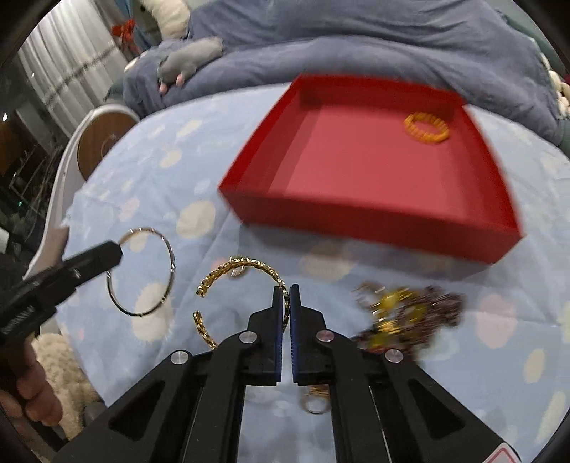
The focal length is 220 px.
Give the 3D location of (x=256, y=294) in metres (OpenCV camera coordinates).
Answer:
(-0.023, 0.043, 0.169)

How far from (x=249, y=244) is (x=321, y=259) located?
0.212 feet

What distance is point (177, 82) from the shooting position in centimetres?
77.9

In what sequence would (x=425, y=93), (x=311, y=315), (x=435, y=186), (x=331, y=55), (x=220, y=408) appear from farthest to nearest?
(x=331, y=55) > (x=425, y=93) > (x=435, y=186) > (x=311, y=315) > (x=220, y=408)

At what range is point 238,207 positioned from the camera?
182 mm

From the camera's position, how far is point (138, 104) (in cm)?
86.7

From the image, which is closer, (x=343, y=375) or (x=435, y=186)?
(x=343, y=375)

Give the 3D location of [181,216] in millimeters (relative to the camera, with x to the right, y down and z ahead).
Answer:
(-120, -27, 233)

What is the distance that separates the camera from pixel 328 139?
0.244 m

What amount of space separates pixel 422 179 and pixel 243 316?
21.1 centimetres

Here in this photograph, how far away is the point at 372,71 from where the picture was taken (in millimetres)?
554

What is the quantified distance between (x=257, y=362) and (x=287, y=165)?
207mm

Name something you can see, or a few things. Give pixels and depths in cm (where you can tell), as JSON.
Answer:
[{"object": "white fluffy rug", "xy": [61, 363]}, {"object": "orange bead bracelet", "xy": [426, 127]}, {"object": "silvery ring", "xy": [170, 256]}, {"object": "red tray", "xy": [374, 221], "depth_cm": 14.0}, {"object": "gold chain cuff bracelet", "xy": [246, 263]}, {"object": "small ring", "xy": [314, 404]}]

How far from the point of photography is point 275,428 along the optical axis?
11.3 centimetres

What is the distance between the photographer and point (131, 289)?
0.199 m

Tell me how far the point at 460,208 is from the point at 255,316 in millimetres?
202

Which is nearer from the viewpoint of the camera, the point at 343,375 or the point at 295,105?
the point at 343,375

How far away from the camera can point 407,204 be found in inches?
6.97
